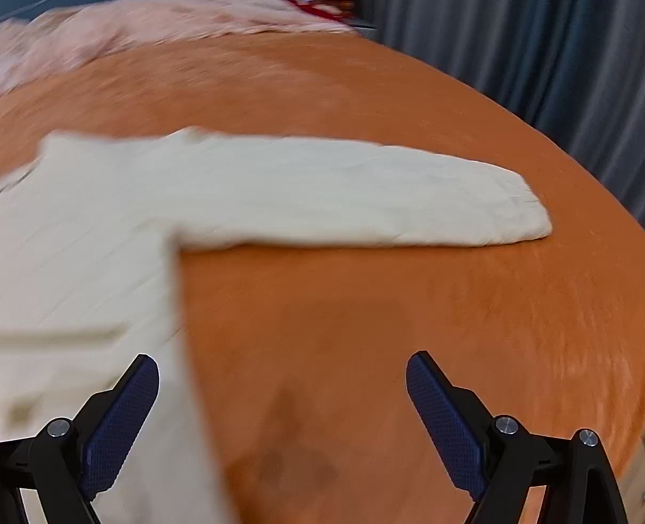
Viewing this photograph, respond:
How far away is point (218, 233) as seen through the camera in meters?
0.243

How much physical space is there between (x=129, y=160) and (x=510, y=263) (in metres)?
0.400

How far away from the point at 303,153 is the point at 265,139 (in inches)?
1.91

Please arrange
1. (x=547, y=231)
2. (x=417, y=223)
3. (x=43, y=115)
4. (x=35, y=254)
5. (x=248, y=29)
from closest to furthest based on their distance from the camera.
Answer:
(x=35, y=254) < (x=417, y=223) < (x=547, y=231) < (x=43, y=115) < (x=248, y=29)

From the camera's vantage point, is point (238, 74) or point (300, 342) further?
point (238, 74)

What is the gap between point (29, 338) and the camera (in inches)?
5.89

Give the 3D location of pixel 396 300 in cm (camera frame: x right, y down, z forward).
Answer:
(5.6, 2.8, 24.4)

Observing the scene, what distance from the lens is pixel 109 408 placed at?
71 millimetres

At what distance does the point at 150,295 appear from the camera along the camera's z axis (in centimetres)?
19.0

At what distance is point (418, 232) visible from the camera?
11.19 inches

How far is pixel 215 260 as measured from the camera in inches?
9.57

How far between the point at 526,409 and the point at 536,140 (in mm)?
659

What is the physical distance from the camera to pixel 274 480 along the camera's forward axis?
150 millimetres

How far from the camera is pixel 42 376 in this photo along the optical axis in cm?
13.5

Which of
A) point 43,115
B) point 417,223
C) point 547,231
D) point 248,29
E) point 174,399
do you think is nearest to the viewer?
point 174,399

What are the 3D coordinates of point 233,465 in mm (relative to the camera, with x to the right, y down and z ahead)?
(-46, 113, 152)

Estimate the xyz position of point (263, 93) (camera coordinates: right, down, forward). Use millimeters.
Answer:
(-98, -303, 532)

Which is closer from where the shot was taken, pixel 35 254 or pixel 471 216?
pixel 35 254

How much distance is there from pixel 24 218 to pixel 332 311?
0.305 metres

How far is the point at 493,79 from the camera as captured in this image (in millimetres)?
1094

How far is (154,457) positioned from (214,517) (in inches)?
1.66

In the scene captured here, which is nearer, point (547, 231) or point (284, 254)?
point (284, 254)

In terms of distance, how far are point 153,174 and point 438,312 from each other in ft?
0.907
